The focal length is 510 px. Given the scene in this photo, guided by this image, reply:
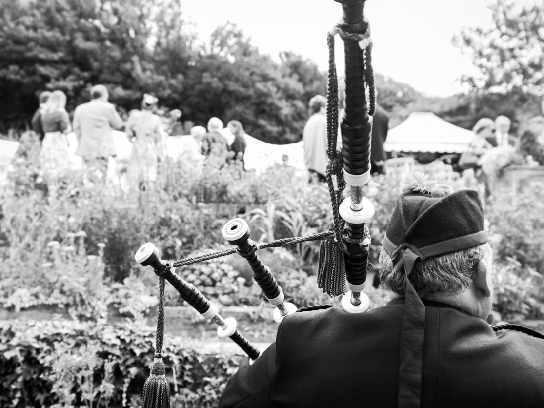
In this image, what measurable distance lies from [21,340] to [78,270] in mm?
1538

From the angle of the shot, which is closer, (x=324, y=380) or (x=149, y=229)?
(x=324, y=380)

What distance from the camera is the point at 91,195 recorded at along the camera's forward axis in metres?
5.56

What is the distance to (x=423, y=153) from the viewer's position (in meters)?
14.4

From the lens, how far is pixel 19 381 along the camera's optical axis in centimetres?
293

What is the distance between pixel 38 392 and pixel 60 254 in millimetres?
1963

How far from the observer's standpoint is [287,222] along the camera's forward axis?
5.57m

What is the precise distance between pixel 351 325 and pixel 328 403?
0.22 meters

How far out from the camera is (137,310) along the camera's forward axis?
399 cm

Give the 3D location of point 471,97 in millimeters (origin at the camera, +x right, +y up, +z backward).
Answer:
(9928, 5324, -25516)

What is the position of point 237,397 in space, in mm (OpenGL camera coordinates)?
(-103, -580, -1523)

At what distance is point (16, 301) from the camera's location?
4.25m

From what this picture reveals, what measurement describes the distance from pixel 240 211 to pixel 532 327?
320cm

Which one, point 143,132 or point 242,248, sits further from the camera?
point 143,132

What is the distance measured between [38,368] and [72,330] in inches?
11.2

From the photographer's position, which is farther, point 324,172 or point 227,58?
point 227,58

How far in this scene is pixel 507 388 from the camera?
4.19 ft

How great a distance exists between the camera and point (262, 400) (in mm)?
1483

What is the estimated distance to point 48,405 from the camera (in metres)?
2.98

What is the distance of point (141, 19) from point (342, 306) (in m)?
27.4

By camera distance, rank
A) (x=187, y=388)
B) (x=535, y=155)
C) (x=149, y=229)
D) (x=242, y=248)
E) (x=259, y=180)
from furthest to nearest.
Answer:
(x=535, y=155) > (x=259, y=180) > (x=149, y=229) > (x=187, y=388) > (x=242, y=248)

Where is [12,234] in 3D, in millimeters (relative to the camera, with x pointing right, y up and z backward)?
(-2534, -302, -4883)

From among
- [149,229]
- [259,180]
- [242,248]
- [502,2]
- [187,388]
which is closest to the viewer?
[242,248]
